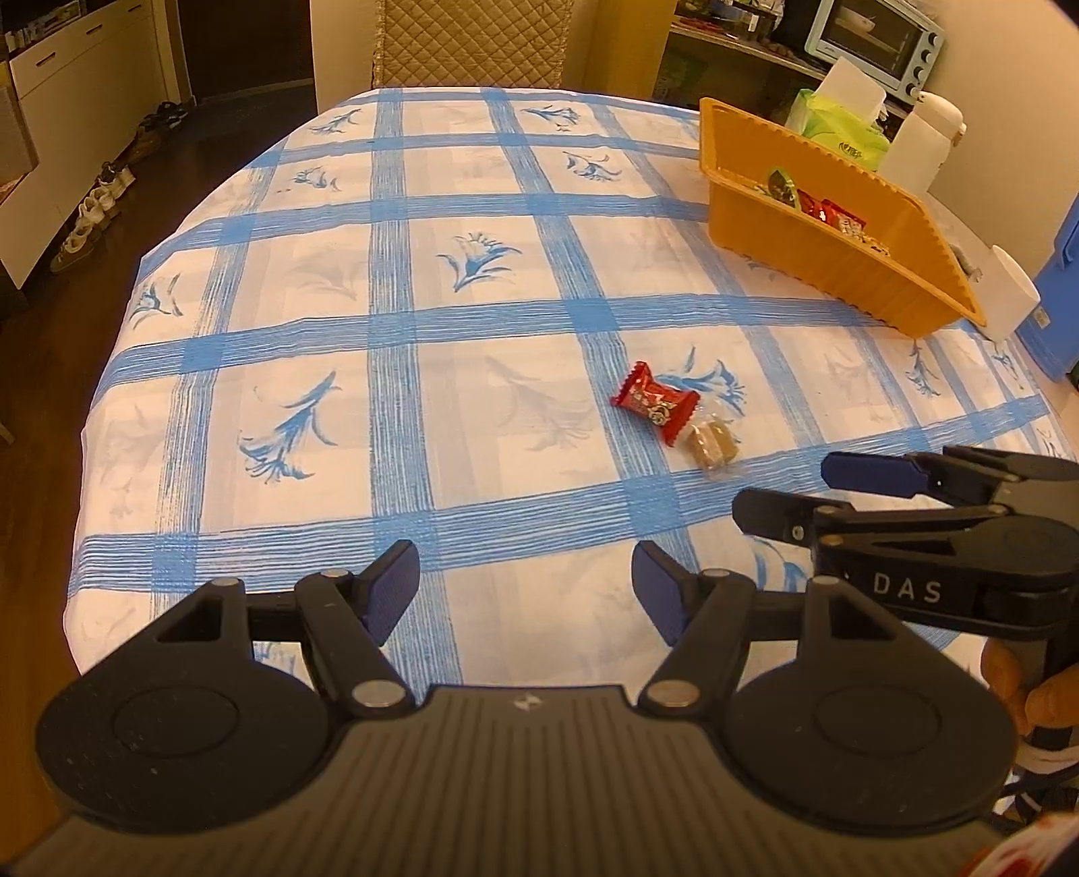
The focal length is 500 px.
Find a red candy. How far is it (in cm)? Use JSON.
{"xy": [668, 406], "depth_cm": 23.5}
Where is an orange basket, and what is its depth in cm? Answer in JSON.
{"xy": [916, 287], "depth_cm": 28.8}
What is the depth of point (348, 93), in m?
1.07
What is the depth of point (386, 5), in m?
0.74
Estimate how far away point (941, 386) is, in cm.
31.4
